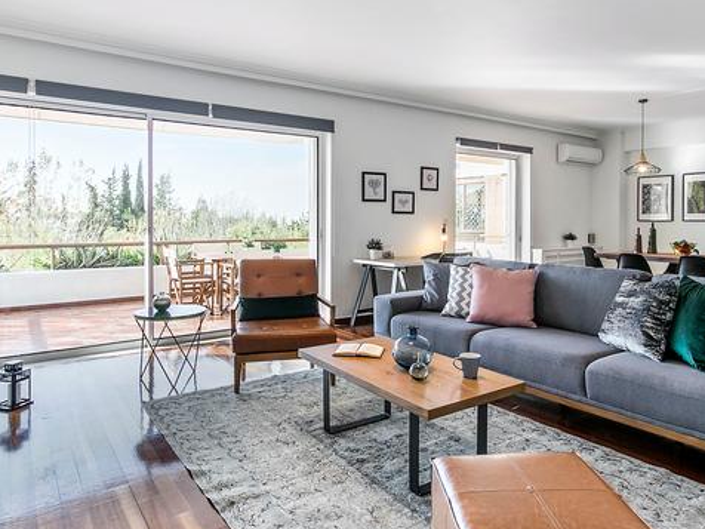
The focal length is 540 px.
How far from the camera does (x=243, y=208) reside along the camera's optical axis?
5552mm

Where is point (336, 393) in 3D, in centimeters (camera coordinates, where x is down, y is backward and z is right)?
(82, -351, -10)

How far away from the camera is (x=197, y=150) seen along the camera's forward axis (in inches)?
203

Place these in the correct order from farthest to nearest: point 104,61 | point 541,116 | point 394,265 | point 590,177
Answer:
point 590,177 > point 541,116 > point 394,265 > point 104,61

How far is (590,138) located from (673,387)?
661 cm

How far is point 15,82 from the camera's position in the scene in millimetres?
4023

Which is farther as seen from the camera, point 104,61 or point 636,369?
point 104,61

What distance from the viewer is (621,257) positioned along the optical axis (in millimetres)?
5461

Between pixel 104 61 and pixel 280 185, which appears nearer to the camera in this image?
pixel 104 61

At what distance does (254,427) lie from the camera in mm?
2986

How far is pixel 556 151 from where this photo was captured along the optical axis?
25.6ft

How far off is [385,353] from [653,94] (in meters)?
4.84

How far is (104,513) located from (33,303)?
4.28 m

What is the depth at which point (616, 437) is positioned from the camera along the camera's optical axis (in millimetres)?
2826

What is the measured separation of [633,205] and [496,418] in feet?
20.9

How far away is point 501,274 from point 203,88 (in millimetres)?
3118

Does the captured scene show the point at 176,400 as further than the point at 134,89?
No

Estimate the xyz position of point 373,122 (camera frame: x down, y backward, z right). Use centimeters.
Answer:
(-158, -593, 24)

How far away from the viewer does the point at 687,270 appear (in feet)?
15.7

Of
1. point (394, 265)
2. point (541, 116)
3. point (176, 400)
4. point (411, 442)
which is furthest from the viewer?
point (541, 116)

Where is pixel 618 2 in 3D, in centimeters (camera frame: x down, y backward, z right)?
(-169, -338, 172)

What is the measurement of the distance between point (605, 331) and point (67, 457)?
9.52 ft

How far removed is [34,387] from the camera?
3747 millimetres
